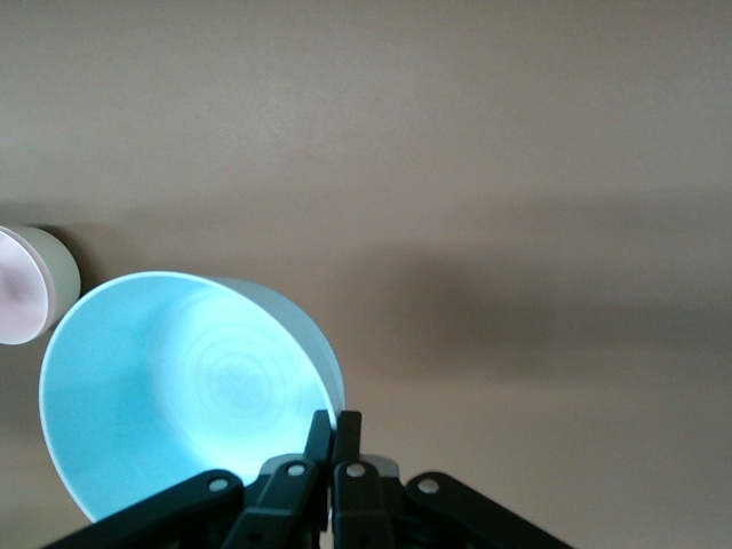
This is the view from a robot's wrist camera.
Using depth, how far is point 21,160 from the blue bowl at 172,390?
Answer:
386 millimetres
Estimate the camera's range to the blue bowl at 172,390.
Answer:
199 millimetres
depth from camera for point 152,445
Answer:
190 millimetres
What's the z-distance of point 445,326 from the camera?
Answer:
396 millimetres
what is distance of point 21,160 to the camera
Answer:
435 millimetres
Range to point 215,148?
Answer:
395 millimetres
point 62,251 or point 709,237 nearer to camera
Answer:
Point 709,237
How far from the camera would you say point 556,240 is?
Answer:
361 millimetres
